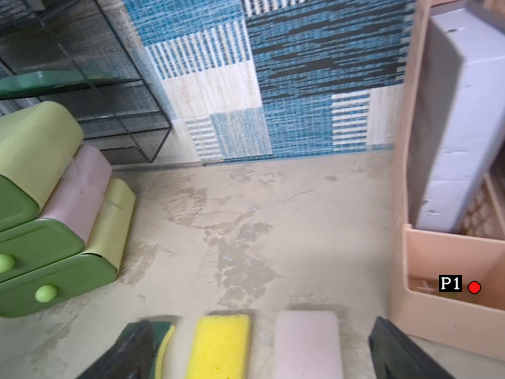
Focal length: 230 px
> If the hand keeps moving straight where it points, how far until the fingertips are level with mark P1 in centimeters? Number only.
13.2
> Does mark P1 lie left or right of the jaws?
right
